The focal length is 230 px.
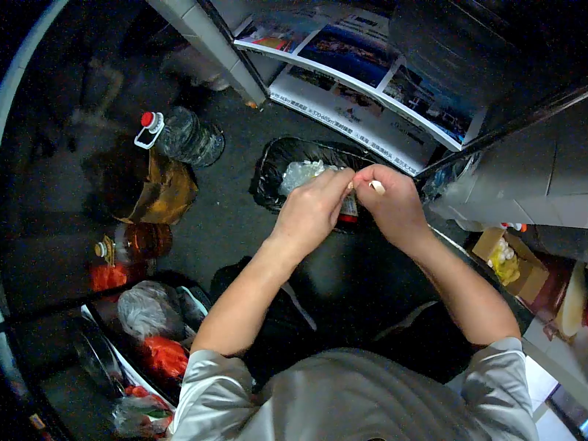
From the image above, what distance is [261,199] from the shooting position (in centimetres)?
46.6

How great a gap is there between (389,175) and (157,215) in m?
0.757

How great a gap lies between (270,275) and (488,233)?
2.197 feet

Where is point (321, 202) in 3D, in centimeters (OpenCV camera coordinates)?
(3.4, -2.2, 27.2)

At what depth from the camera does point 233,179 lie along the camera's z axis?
0.815 metres

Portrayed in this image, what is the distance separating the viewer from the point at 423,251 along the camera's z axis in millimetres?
243

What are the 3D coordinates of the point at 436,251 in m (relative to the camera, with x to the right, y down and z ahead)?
(0.176, 0.039, 0.238)

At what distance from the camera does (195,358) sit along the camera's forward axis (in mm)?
255

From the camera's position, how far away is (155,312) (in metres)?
0.543

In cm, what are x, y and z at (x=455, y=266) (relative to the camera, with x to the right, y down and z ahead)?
(20.4, 5.8, 22.8)

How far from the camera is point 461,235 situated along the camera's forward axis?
59.8 cm

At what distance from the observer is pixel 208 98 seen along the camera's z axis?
2.408 ft

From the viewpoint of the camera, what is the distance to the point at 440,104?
0.315 meters

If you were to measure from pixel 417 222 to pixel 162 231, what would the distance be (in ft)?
2.835

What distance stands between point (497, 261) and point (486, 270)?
5.2cm

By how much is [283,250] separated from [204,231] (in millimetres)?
647

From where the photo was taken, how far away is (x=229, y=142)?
2.572 ft
